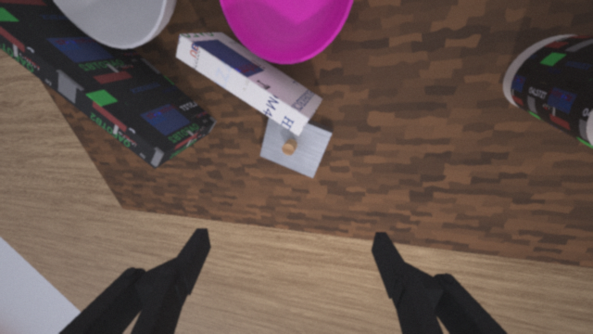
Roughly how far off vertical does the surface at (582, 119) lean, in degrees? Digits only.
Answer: 0
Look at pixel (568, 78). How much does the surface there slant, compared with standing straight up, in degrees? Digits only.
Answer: 0
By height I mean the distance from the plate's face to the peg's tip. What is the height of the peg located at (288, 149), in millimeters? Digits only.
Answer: 15
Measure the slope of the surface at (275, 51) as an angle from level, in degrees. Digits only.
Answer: 53
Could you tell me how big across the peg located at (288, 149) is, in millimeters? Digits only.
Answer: 16
